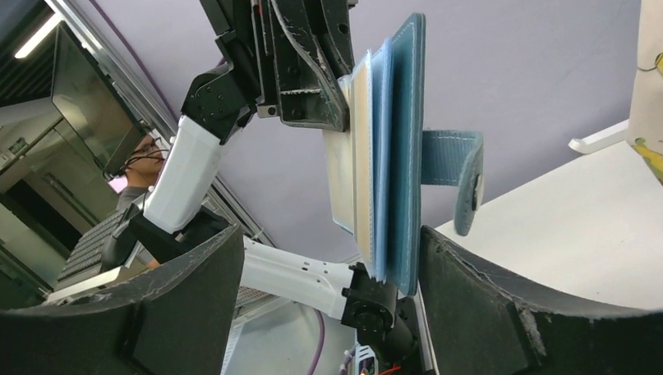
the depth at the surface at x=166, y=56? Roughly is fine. Approximately 69 centimeters
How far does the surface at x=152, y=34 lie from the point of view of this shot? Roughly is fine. Approximately 68 centimeters
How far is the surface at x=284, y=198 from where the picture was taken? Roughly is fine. Approximately 80 centimeters
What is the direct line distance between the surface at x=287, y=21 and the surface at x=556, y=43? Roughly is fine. Approximately 59 centimeters
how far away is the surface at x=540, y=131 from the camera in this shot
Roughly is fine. Approximately 68 centimeters
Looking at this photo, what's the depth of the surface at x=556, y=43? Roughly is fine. Approximately 62 centimeters
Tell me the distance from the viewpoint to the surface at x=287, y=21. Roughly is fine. Approximately 23 centimeters
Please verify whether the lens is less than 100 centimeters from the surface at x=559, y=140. Yep
